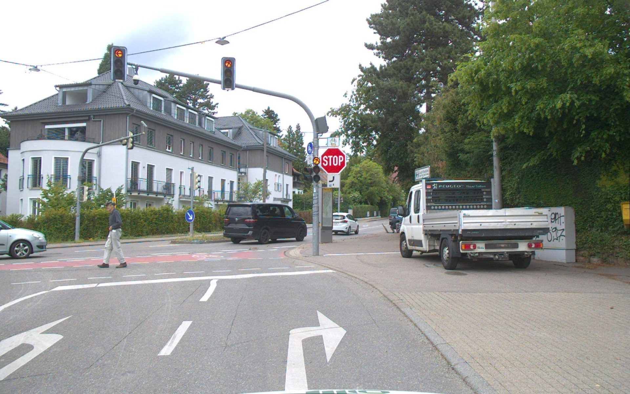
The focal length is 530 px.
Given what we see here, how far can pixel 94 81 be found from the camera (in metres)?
49.3

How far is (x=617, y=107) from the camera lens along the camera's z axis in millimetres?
11974

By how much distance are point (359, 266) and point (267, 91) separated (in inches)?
272

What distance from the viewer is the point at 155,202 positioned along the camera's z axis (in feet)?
153

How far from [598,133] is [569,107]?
37.2 inches

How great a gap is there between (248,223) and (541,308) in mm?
17763

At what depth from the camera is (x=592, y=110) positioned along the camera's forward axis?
1187 centimetres

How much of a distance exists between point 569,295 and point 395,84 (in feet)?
60.2

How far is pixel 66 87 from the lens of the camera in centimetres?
4630

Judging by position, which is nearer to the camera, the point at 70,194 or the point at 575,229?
the point at 575,229

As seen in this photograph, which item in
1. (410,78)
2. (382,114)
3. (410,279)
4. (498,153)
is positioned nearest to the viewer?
(410,279)

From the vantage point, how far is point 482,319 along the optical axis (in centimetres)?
667

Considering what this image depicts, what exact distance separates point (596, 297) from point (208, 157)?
50.5m

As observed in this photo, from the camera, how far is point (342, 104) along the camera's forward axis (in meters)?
28.5

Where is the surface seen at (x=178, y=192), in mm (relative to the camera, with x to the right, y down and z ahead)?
(-13393, -90, 50293)

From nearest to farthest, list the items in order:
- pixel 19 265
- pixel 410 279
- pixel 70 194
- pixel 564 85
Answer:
pixel 410 279 → pixel 564 85 → pixel 19 265 → pixel 70 194

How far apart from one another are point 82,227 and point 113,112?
13.1 m

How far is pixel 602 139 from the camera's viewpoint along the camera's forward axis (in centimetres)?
1234

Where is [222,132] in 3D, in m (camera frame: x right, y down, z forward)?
(-11.37, -6.85, 61.73)

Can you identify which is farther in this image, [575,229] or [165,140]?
[165,140]

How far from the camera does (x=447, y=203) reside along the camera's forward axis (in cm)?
1452

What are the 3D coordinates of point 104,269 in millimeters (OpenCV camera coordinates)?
(-5436, 1802, 13342)
